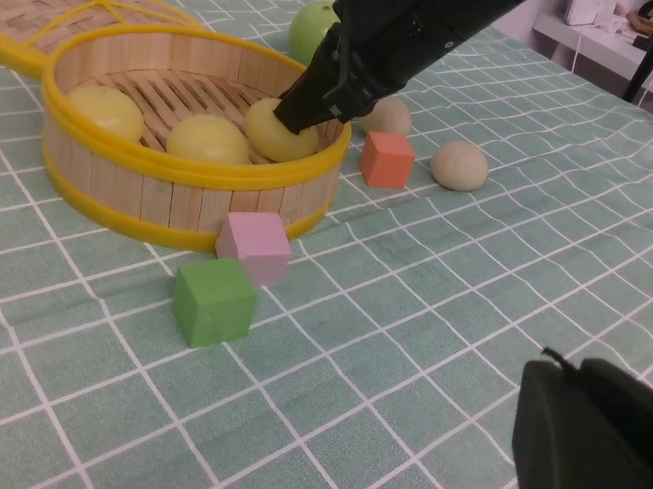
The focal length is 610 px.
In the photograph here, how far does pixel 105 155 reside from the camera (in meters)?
0.373

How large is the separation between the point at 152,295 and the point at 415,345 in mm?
165

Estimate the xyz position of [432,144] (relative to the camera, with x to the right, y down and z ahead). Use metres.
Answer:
(0.110, -0.104, 0.635)

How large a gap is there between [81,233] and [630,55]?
134.4cm

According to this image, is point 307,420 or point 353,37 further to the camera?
point 353,37

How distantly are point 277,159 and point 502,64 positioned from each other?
58.1 cm

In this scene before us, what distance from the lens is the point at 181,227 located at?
1.297 ft

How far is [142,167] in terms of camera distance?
36.9cm

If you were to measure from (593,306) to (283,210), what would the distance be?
0.250m

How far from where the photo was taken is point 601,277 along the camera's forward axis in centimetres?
50.6

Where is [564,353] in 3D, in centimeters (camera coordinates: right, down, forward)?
(16.2, 7.4, 41.8)

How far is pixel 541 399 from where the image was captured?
102mm

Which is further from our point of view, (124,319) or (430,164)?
(430,164)

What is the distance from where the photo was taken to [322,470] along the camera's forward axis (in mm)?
303

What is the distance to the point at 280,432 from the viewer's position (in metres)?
0.314

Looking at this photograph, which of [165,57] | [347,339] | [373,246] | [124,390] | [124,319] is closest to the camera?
[124,390]

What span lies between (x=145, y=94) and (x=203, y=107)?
4.7cm

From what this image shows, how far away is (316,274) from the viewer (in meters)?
0.419

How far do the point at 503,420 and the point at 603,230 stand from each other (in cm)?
28.9

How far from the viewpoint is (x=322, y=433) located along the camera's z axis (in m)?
0.319

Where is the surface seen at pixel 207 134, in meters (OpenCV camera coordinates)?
(-0.079, -0.074, 0.411)

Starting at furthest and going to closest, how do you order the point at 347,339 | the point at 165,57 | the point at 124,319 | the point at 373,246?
the point at 165,57
the point at 373,246
the point at 347,339
the point at 124,319

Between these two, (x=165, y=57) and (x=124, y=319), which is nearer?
(x=124, y=319)
